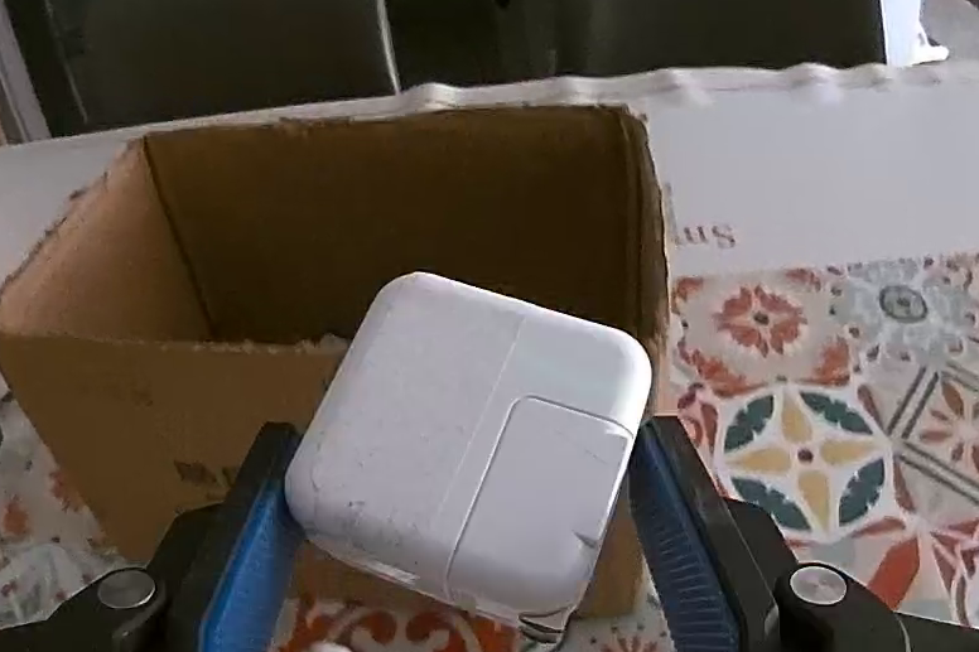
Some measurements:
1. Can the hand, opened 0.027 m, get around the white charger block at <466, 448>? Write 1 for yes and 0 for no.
0
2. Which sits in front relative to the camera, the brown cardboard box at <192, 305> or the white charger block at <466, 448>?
The white charger block is in front.
